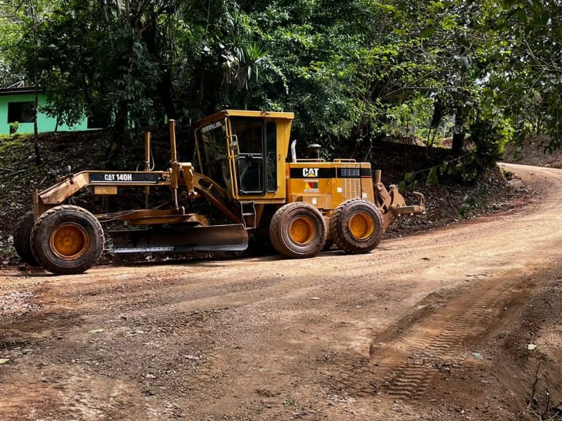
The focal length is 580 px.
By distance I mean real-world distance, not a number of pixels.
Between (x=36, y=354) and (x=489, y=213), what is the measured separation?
1747 cm

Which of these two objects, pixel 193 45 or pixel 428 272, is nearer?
pixel 428 272

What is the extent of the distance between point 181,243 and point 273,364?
613 centimetres

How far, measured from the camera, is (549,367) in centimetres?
520

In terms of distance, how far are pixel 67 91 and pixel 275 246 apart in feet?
26.0

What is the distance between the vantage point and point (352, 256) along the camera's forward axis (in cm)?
1099

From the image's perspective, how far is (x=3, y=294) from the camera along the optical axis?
690 cm

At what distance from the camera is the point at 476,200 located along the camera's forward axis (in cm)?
496

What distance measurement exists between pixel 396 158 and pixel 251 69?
388 inches

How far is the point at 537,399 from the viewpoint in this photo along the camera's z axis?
468cm

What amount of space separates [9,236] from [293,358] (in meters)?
9.41

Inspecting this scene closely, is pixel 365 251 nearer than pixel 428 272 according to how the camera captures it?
No

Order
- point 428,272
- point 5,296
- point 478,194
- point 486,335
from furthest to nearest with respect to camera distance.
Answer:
1. point 428,272
2. point 5,296
3. point 486,335
4. point 478,194

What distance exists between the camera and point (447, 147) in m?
27.5

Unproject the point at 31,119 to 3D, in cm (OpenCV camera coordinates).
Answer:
(-1226, -449, 2761)

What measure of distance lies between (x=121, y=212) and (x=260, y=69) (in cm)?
541

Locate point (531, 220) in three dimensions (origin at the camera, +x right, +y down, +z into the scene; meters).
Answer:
(6.65, 0.28, 16.17)

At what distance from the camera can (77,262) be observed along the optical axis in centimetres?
883

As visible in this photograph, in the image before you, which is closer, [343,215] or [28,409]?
[28,409]

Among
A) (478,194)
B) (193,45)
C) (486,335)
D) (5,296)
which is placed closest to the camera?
(478,194)

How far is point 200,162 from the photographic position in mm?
11814

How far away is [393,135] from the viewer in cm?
2311

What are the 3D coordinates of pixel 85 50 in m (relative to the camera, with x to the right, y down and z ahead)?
(-5.02, -4.13, 14.62)
